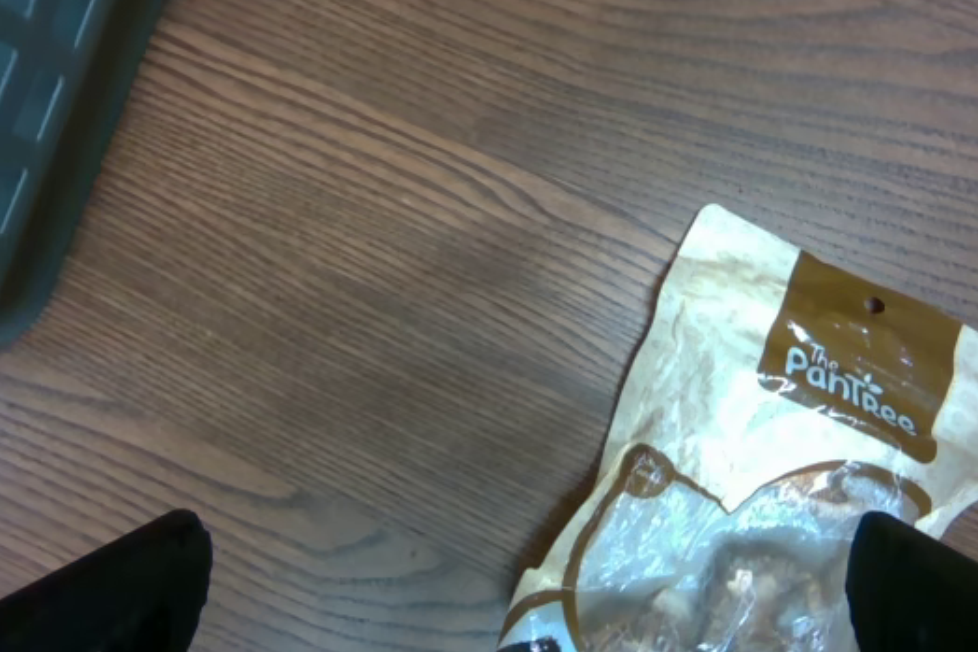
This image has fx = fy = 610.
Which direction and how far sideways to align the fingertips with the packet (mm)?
Right: 110 millimetres
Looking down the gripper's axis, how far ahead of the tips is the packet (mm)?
~113 millimetres
